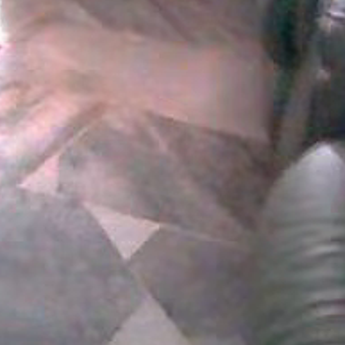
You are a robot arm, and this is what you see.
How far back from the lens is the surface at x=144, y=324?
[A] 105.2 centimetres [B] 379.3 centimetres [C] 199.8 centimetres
[A] 105.2 centimetres
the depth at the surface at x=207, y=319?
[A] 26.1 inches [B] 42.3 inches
[B] 42.3 inches
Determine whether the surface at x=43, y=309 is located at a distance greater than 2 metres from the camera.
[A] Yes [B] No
[B] No
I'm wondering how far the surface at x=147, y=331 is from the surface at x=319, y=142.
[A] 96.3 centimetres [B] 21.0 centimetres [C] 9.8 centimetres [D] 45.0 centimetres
[D] 45.0 centimetres
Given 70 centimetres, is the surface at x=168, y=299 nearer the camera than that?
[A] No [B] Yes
[A] No
